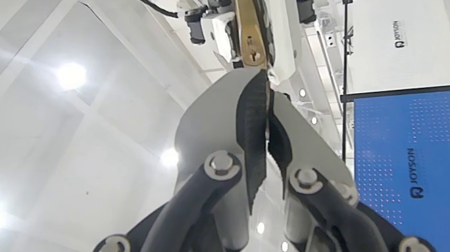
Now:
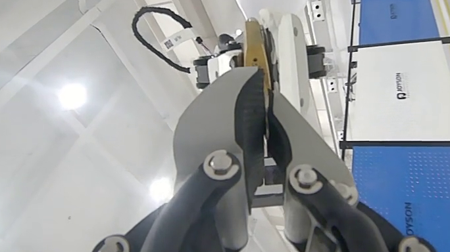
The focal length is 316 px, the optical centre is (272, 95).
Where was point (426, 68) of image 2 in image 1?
[423, 13]
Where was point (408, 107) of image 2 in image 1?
[407, 55]
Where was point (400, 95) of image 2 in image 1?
[399, 43]
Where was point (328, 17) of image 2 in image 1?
out of view
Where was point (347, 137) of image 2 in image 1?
[347, 90]
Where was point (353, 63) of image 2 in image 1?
[349, 15]
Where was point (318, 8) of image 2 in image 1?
out of view
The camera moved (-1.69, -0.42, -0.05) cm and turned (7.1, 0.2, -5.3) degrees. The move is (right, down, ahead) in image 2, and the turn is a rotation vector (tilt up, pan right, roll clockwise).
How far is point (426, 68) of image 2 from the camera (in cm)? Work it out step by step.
In image 1: (423, 13)
Lens distortion: small
Without the rotation = (423, 13) rotated by (-7.1, -0.2, 5.3) degrees = (423, 68)
Disparity in x = 423 - 426 = -3 px, too small to triangulate
Depth: about 317.3 cm
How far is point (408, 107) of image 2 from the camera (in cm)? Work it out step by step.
In image 1: (407, 55)
Lens distortion: small
Without the rotation = (407, 55) rotated by (-7.1, -0.2, 5.3) degrees = (406, 107)
Disparity in x = 406 - 408 = -2 px, too small to triangulate
Depth: about 289.2 cm
